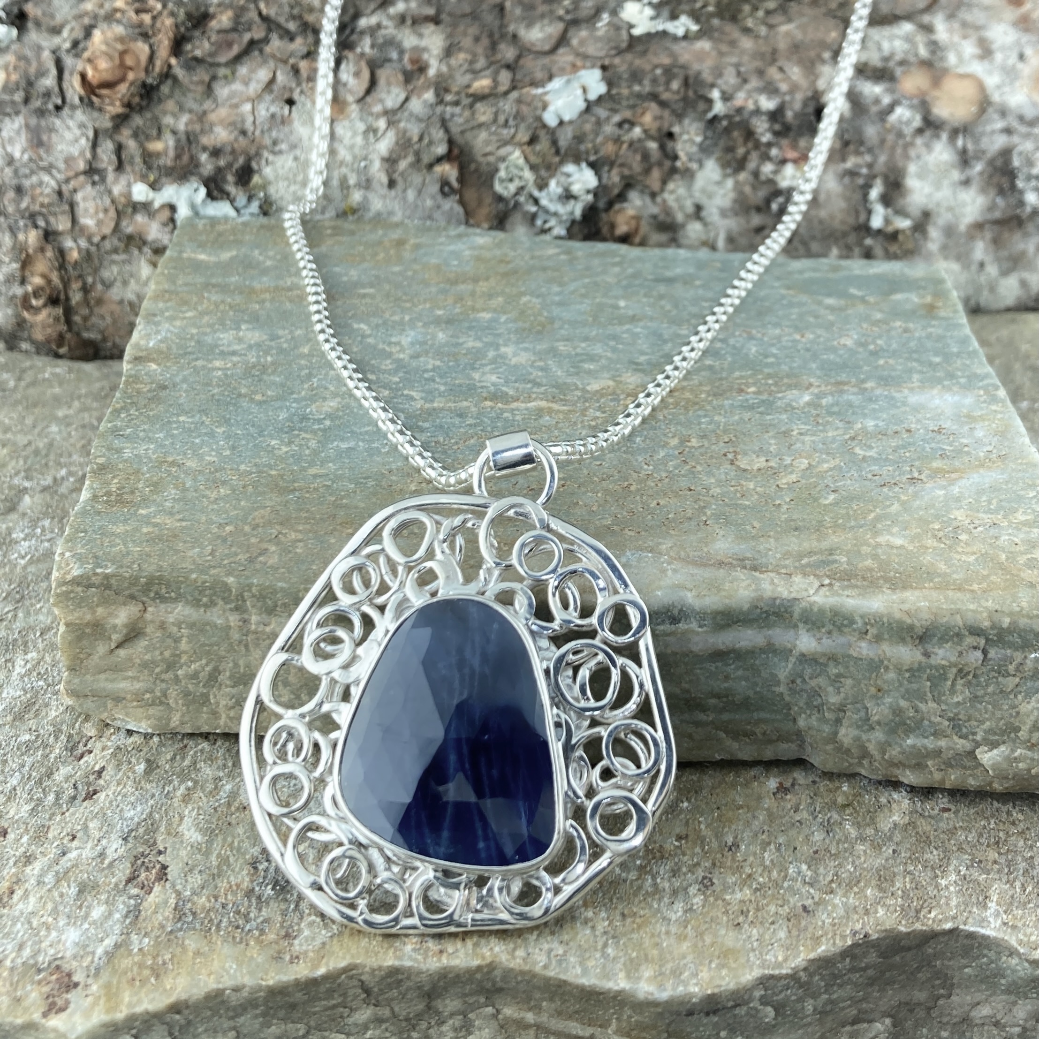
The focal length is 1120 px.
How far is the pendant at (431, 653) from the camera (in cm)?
12.4
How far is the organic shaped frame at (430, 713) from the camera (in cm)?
12.4
